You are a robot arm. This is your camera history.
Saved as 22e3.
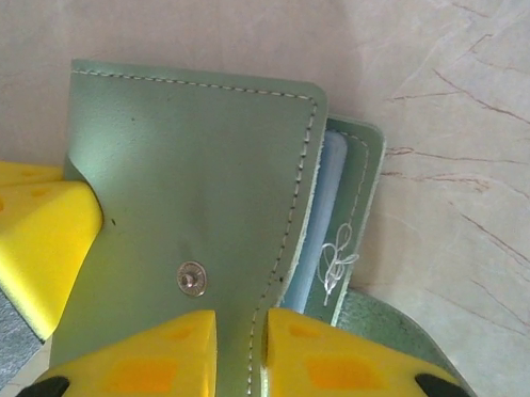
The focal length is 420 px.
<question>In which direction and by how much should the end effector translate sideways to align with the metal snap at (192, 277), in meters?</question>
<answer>Left 0.011 meters</answer>
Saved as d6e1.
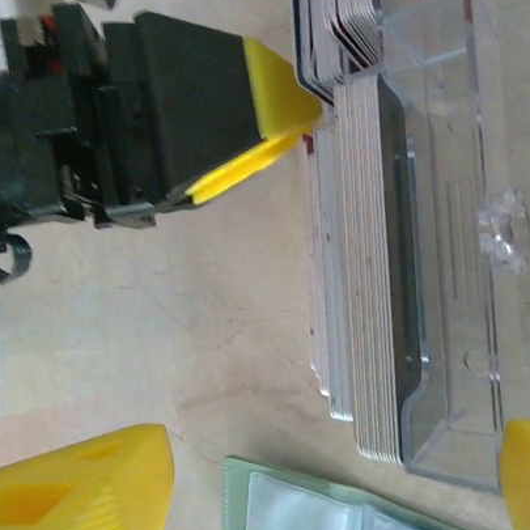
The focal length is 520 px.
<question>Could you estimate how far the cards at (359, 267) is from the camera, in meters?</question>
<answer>Approx. 0.146 meters</answer>
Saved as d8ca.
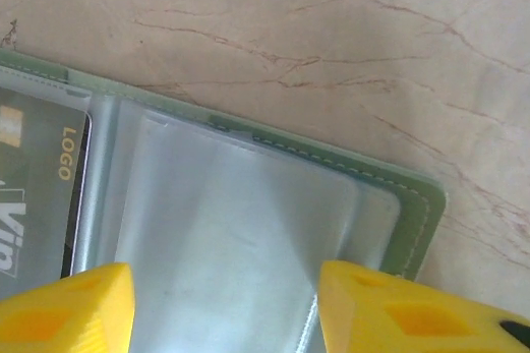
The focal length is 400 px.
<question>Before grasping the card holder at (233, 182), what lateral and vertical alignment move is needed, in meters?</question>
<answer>Right 0.002 meters, then up 0.014 meters</answer>
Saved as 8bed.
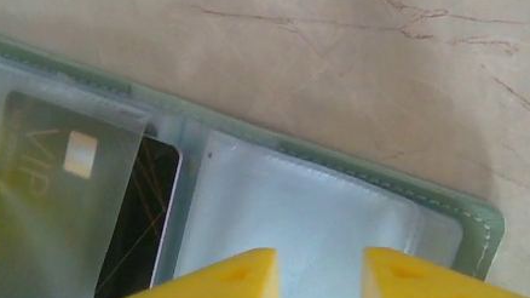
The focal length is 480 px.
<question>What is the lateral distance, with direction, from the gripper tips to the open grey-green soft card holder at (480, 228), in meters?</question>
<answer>Right 0.040 meters</answer>
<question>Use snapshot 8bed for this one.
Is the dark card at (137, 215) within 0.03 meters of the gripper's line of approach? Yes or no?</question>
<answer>No</answer>
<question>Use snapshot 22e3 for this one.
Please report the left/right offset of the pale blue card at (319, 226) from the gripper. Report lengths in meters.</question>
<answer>Right 0.019 meters</answer>
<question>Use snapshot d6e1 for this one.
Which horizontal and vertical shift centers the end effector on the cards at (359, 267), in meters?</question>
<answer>Right 0.008 meters, then up 0.005 meters</answer>
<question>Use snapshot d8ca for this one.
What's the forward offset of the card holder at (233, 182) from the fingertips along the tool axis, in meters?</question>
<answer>Approx. 0.021 meters</answer>
